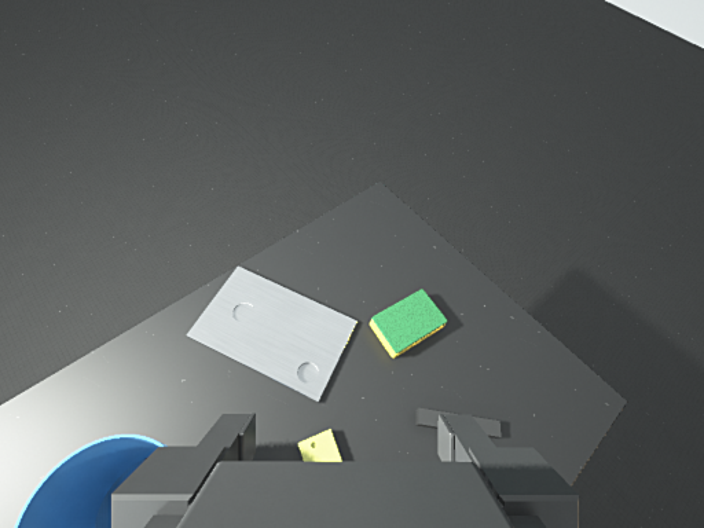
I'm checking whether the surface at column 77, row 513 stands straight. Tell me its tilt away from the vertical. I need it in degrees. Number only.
2
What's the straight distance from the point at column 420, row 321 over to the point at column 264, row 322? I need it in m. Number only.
0.222
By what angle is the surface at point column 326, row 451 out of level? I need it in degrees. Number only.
0
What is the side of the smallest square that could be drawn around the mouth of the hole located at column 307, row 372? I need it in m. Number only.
0.028
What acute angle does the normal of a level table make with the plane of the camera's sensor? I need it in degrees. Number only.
58
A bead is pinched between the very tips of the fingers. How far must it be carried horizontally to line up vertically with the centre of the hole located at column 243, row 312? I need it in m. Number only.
0.231
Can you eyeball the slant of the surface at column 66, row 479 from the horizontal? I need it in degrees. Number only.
88
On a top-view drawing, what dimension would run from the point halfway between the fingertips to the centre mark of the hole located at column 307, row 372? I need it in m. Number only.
0.116
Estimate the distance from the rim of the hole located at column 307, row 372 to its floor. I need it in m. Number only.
0.007
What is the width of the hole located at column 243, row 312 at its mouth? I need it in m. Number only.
0.030
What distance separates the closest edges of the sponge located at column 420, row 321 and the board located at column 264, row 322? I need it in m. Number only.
0.019
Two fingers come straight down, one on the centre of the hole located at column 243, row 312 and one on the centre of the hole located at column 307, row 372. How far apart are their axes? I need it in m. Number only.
0.128
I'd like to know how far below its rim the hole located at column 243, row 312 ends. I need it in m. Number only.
0.003
